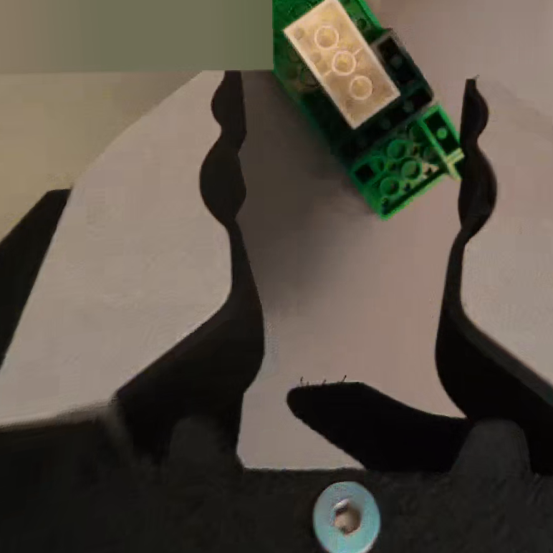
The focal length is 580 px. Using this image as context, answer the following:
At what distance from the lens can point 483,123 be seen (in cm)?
9.9

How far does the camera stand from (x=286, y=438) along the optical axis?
0.210 metres

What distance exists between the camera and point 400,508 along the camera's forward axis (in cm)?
5.6

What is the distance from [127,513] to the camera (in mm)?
59

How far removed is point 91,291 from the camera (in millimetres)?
81
